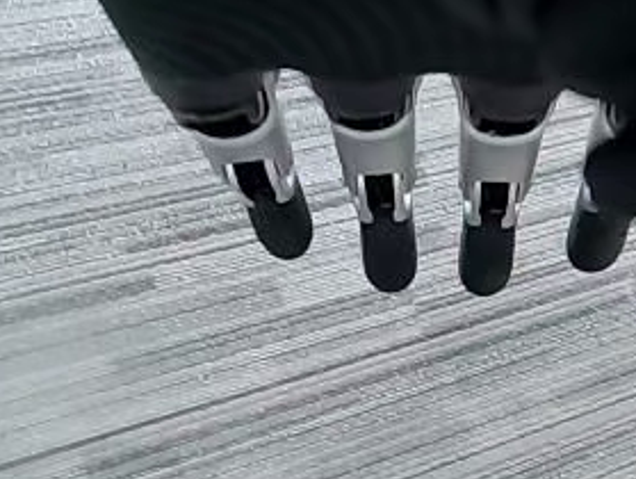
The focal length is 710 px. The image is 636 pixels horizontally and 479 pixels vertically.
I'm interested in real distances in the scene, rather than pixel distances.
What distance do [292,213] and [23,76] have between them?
1.736 feet

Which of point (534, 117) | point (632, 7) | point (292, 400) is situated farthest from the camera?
point (292, 400)

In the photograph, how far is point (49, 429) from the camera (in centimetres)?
56.0

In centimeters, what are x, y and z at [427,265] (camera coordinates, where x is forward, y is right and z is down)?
(61.4, 9.4, 2.2)

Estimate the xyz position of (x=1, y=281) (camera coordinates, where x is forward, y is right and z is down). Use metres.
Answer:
(0.595, -0.235, 0.037)

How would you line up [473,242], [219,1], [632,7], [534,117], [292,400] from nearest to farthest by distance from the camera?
[632,7], [219,1], [534,117], [473,242], [292,400]

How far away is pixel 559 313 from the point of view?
60.7 centimetres

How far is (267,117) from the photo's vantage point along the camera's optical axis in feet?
0.470

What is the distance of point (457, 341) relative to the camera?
0.594 metres

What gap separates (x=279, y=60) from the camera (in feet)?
0.304

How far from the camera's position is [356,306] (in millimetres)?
598

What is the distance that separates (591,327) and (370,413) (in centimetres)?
21.7

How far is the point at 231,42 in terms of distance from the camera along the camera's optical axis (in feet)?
0.301

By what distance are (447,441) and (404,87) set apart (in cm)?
49.1

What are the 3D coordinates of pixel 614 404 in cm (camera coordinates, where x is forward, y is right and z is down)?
(58.4, 26.1, 14.3)

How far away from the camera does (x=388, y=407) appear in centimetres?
57.2

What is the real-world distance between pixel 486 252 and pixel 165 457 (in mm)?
435

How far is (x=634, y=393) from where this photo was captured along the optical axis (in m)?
0.589

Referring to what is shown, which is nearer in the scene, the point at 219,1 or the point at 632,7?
the point at 632,7

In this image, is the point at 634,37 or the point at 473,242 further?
the point at 473,242

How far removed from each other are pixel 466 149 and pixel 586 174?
0.085m

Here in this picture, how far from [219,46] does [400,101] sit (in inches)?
1.84
